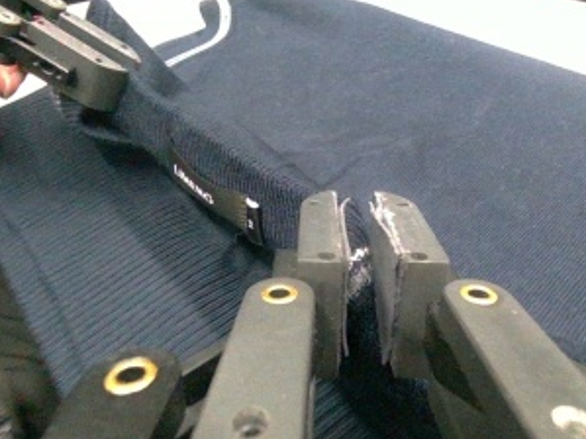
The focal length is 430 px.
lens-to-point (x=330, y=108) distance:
275mm
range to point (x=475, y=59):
289mm
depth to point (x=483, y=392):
55mm
